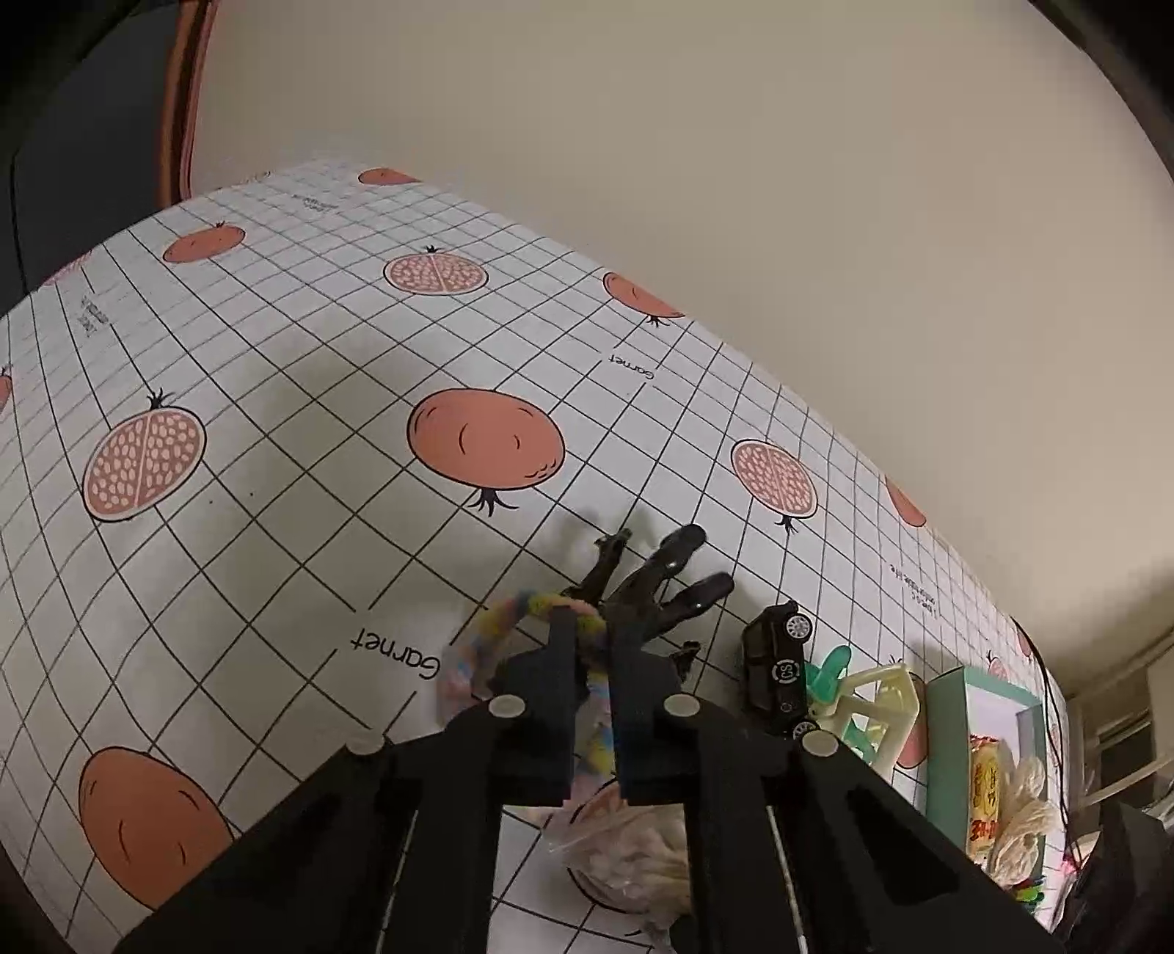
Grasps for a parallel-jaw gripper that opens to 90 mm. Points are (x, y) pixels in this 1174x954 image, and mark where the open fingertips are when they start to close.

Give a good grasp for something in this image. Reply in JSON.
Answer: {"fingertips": [[657, 577], [701, 647]]}

